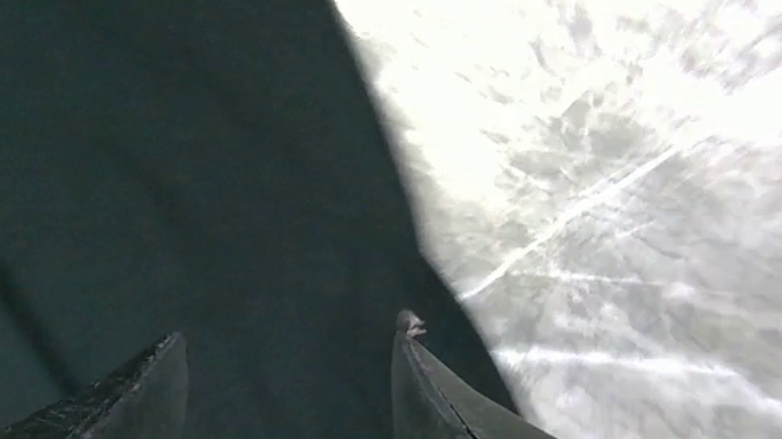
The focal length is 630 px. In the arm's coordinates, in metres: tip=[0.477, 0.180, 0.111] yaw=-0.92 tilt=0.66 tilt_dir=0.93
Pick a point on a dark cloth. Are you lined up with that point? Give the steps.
Dark cloth: at (80, 124)
Spot straight below the gripper: (347, 264)
Offset right in the image ≈ -0.102 m
Offset up in the image ≈ 0.050 m
Image right, in the arm's axes = (cos(yaw), sin(yaw)) = (cos(-0.92), sin(-0.92)) = (0.606, -0.796)
Image up, in the arm's axes = (-sin(yaw), cos(yaw)) = (0.796, 0.606)
Move = offset right × image right + offset up × image up = -0.102 × (0.606, -0.796) + 0.050 × (0.796, 0.606) = (-0.022, 0.111) m
Target = tip + move = (0.477, 0.180) + (-0.022, 0.111) = (0.455, 0.291) m
Length of the move = √((-0.022)² + 0.111²) = 0.113 m
Lined up (within 0.02 m)? 0.113 ≥ 0.02, so no
